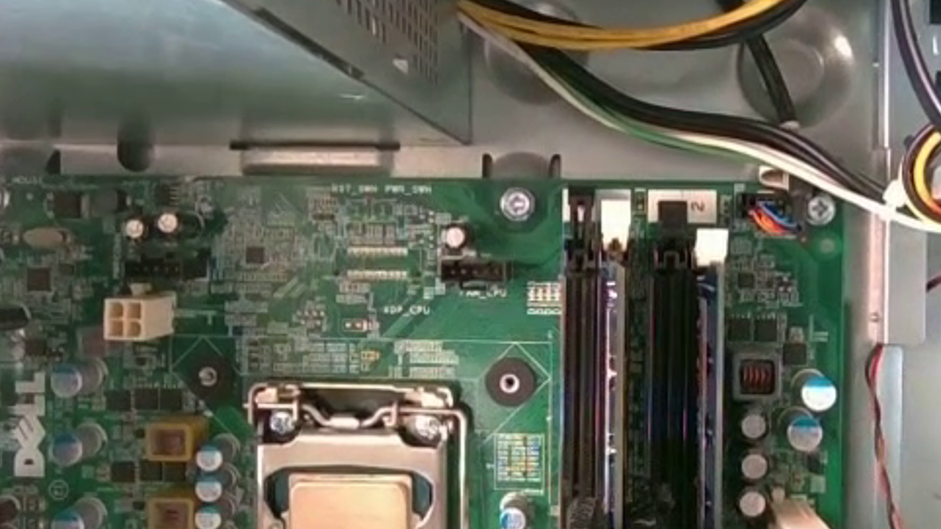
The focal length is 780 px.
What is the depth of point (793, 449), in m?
0.179
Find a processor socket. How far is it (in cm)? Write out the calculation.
Pixel: (360, 473)
Endpoints: (256, 517), (465, 509)
Span in pixels = √((465 - 256)² + (517 - 509)²) = 209 px
True span ≈ 5.0 cm
Distance from the camera = focal length × true span / span in pixels = 780 × 5.0 / 209 = 18.7 cm
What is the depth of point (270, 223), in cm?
19.0
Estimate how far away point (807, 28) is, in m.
0.195
